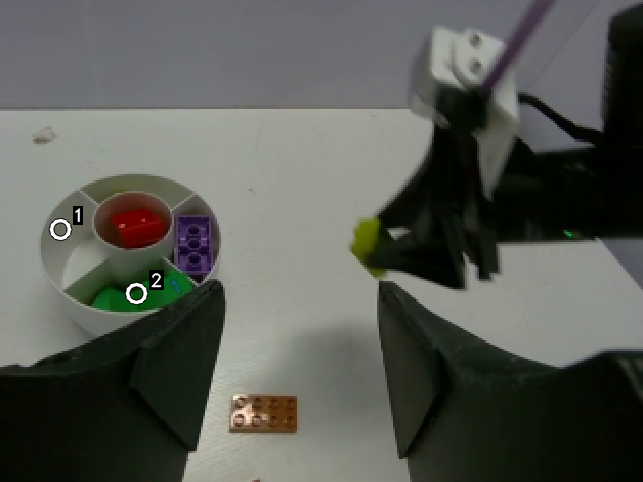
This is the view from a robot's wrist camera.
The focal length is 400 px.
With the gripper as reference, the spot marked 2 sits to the left.
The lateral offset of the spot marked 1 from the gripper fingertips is 22.5 cm left.
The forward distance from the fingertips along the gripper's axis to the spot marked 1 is 15.1 cm.
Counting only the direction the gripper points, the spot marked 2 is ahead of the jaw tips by 9.0 cm.
